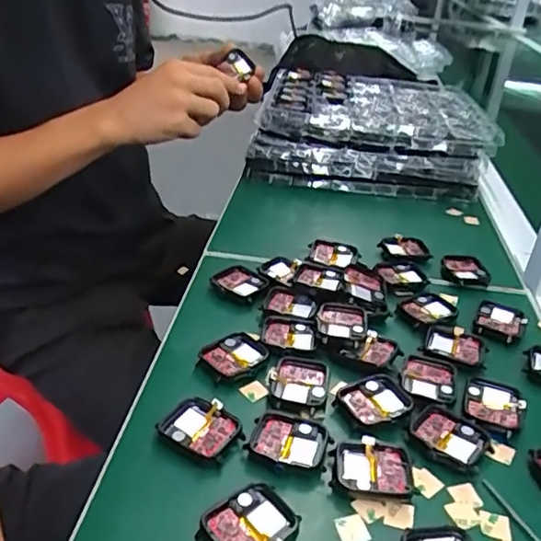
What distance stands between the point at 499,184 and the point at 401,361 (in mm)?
417

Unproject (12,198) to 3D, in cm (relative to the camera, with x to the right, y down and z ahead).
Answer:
(-28.4, -7.9, 62.6)

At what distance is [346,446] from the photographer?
339 millimetres

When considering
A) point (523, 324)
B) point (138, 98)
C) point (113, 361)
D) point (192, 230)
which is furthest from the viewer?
point (192, 230)

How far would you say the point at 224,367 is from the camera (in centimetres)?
39.3

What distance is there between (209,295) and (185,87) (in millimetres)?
259

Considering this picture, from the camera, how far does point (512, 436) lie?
35.5 centimetres

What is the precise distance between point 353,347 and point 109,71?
21.94 inches

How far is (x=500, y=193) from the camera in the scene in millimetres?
711

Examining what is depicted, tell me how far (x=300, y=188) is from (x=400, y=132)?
134 mm

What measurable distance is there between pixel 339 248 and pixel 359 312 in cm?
9.9

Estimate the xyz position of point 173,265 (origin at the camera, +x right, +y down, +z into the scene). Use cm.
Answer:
(-15.9, -0.8, 93.1)

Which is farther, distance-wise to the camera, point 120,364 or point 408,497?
point 120,364

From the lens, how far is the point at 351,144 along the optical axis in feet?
2.20

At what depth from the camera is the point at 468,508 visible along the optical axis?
31.5 centimetres

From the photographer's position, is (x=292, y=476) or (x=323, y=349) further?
(x=323, y=349)

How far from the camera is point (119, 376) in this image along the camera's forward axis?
0.69 meters

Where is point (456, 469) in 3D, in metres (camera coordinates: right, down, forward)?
(0.109, 0.116, 0.332)

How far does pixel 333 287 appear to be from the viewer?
47.7cm

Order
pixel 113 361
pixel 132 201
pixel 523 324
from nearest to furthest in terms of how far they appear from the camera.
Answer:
pixel 523 324 < pixel 113 361 < pixel 132 201

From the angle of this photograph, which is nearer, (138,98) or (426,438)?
(426,438)

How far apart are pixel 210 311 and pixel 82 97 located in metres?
0.38

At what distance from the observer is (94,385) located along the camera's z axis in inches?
26.96
